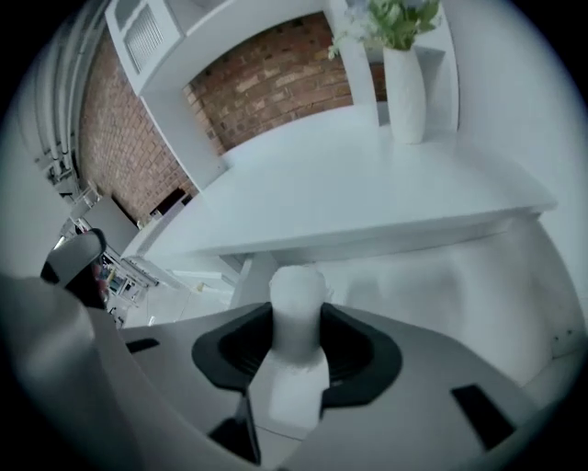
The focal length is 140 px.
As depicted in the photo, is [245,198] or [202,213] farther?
[202,213]

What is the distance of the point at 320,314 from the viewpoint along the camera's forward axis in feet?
0.316

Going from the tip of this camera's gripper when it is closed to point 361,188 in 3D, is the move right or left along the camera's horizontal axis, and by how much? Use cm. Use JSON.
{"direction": "right", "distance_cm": 8.3}

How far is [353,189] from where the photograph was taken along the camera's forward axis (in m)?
0.153

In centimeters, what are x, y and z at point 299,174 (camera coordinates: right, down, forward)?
(0.6, -11.1, 23.4)

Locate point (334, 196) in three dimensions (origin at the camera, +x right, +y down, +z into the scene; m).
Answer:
(0.044, -0.047, 0.156)

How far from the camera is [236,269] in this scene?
21.5 cm

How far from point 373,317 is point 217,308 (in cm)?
38.7

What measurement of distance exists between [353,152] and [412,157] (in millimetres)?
110

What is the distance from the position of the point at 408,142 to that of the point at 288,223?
0.293m

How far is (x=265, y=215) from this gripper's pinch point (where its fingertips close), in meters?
0.112

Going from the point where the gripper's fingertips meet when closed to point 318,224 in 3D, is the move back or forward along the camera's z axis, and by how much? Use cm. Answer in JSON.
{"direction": "forward", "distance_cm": 2.6}

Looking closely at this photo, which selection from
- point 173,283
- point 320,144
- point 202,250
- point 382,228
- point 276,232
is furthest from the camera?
point 173,283

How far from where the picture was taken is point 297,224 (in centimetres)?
14.3

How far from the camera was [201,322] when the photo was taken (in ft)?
0.207

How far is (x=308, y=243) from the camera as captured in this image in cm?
13.2

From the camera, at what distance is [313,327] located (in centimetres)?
9.3

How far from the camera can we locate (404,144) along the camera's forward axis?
20.1 centimetres

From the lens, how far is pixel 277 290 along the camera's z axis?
0.326 feet

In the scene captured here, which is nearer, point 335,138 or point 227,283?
point 227,283

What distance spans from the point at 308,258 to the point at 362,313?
17.0 centimetres

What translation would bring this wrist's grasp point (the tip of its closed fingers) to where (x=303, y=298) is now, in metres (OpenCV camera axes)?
(0.012, -0.009, -0.011)

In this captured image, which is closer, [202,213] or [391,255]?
[391,255]

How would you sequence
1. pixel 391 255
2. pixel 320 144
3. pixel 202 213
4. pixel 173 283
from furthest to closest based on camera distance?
pixel 173 283
pixel 320 144
pixel 202 213
pixel 391 255

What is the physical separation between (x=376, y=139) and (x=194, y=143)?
0.710 meters

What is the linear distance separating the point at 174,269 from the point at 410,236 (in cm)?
54.9

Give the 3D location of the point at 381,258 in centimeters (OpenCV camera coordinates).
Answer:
(14.0, 3.6, 20.7)
